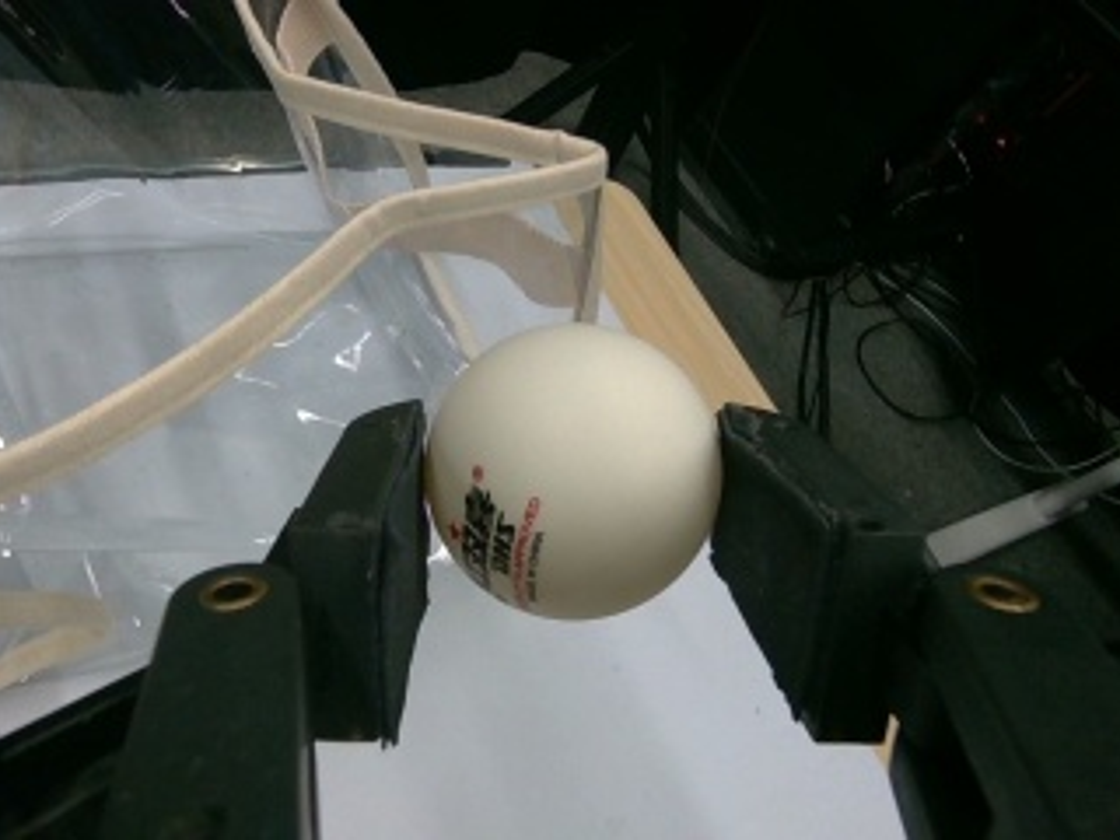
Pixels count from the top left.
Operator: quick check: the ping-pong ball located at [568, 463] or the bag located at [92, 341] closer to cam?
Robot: The ping-pong ball
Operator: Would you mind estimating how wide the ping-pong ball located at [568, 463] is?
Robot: 3.5cm
